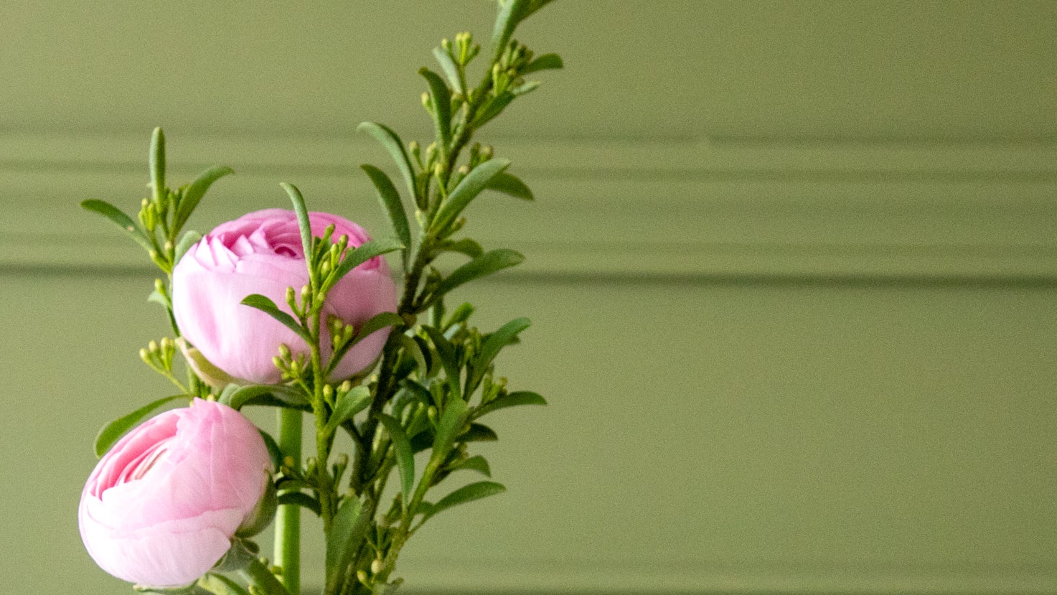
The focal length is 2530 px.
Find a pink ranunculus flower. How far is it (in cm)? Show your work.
Location: (270, 275)
Edge pixels: (176, 296), (396, 290)
Size in the image = √((396 − 176)² + (296 − 290)²) = 220 px
True size ≈ 5.1 cm
Depth = focal length × true size ÷ size in the image = 2530 × 5.1 ÷ 220 = 58.6 cm
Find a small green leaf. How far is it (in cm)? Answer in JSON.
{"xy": [344, 540], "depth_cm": 60.5}
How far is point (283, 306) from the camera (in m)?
0.585
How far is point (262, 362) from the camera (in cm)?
58.8
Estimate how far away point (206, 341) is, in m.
0.591
